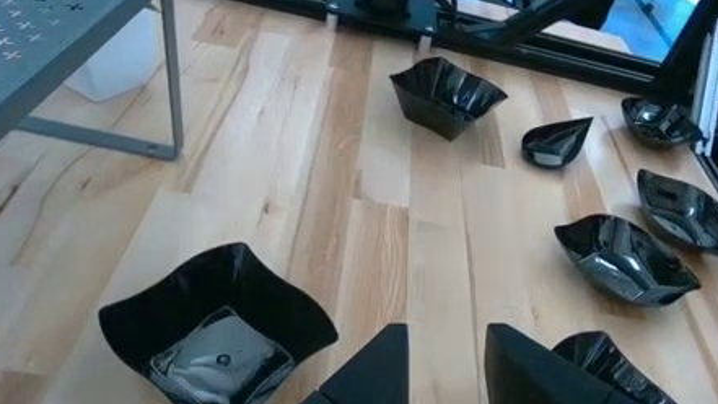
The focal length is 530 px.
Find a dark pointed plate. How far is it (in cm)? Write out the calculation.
Position in the image: (448, 96)
Opposite edges: (396, 73), (480, 116)
Span in the image = sqrt((480 - 396)^2 + (116 - 73)^2) = 94 px
Real span ≈ 8.6 cm
Depth = focal length * real span / span in the image = 530 * 8.6 / 94 = 48.5 cm
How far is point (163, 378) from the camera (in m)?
0.255
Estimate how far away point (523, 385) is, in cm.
8.2
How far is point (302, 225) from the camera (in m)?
0.360
